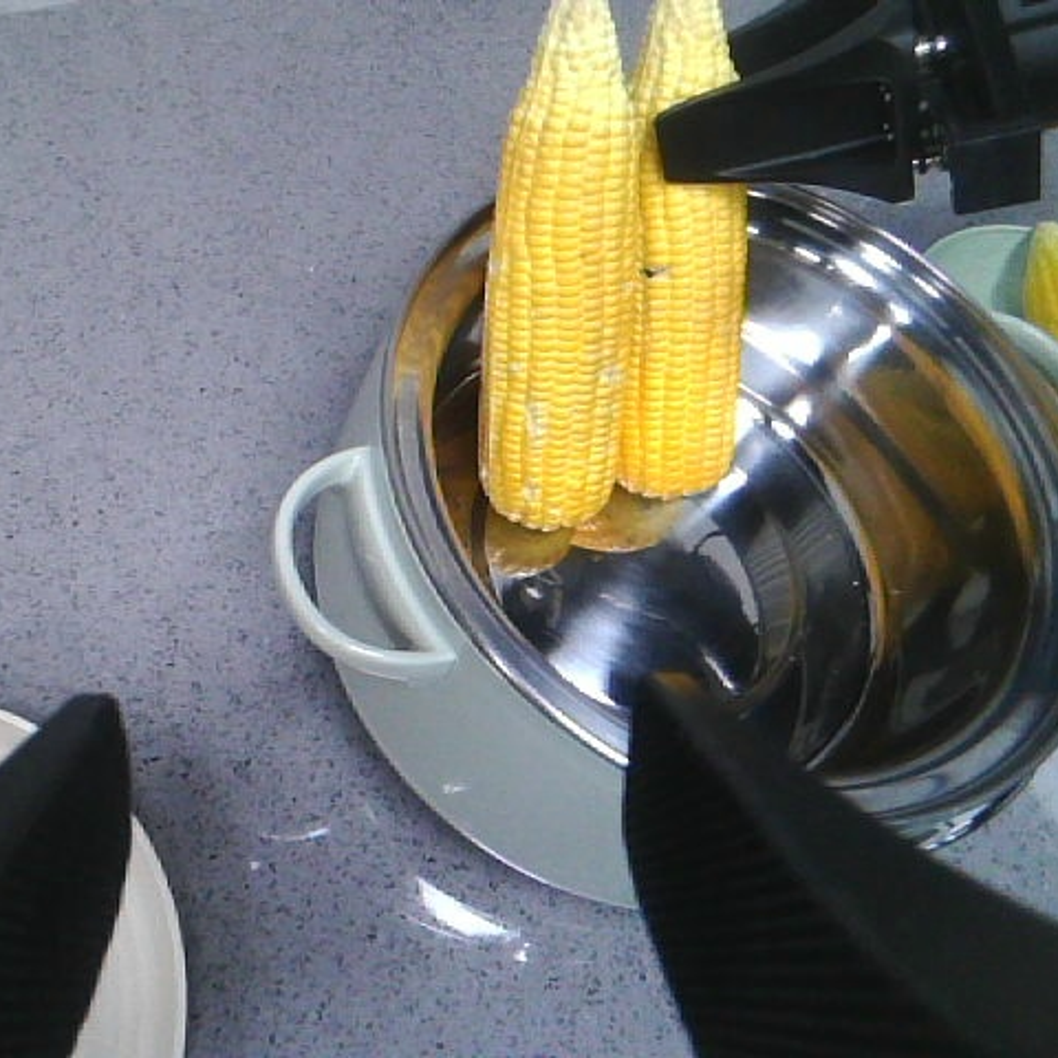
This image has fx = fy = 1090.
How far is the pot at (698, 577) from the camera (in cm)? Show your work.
Actual span ~ 26.0 cm
Endpoints: (518, 867), (903, 247)
Span in the image = sqrt((903 - 518)**2 + (867 - 247)**2) = 730 px
Distance from the camera = focal length * actual span / span in the image = 1090 * 26.0 / 730 = 38.8 cm
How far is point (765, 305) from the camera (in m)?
0.424
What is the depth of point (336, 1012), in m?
0.368
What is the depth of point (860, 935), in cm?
7.1
